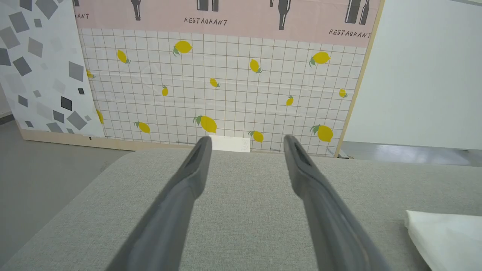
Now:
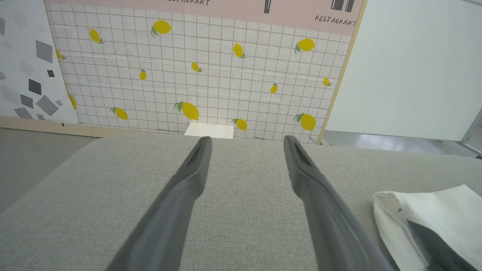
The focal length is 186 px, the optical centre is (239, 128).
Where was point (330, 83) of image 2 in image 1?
[346, 94]
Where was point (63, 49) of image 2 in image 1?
[93, 69]
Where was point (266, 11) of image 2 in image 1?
[281, 28]
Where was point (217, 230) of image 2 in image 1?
[245, 242]
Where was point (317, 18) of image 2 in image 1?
[331, 32]
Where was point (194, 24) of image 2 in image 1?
[212, 43]
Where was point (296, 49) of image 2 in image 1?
[311, 62]
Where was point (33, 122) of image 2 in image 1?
[63, 136]
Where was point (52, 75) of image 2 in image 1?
[83, 93]
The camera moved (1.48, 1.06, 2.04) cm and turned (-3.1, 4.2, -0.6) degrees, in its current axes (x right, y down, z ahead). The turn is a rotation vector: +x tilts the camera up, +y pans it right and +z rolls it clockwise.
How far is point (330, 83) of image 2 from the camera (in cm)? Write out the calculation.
In image 1: (346, 94)
Lens distortion: small
With the camera's turn undone = (346, 94) rotated by (3.1, -4.2, 0.6) degrees = (330, 86)
Disparity in y = 86 - 83 = 3 px, too small to triangulate
Depth by eye: about 86.1 cm
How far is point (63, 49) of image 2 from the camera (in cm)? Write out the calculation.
In image 1: (93, 69)
Lens distortion: too large to triangulate
Depth by eye: about 77.6 cm
